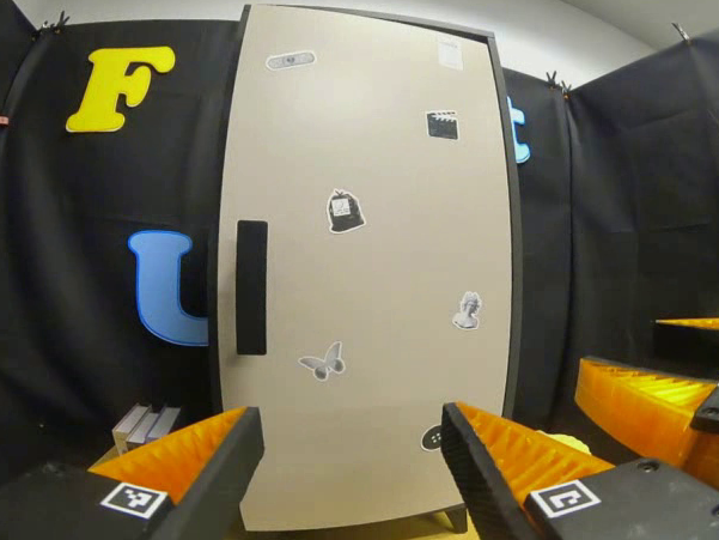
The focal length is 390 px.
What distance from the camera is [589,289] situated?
111.9 cm

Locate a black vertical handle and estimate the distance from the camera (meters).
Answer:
[251,286], 0.407 meters

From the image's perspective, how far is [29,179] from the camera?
0.68 m

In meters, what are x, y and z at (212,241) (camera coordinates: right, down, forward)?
(-0.168, -0.035, 0.414)

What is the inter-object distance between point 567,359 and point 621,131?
90.6cm

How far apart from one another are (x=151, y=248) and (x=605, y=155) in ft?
4.76

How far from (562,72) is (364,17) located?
1183 millimetres

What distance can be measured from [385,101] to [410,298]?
287 mm

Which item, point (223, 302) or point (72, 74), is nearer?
point (223, 302)

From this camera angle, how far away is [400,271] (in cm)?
45.3

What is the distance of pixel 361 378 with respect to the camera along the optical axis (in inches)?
17.59

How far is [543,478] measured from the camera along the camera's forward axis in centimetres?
8.6

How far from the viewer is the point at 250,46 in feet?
1.38

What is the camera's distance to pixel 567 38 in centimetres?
118.8

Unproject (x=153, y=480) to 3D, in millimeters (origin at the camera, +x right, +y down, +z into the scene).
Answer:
(-60, 74, 87)

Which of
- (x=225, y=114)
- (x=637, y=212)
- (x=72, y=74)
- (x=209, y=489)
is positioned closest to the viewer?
(x=209, y=489)

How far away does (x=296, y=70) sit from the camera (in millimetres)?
429

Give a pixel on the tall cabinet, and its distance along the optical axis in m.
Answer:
(366, 272), 0.446 m

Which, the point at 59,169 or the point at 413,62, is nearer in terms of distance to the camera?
the point at 413,62
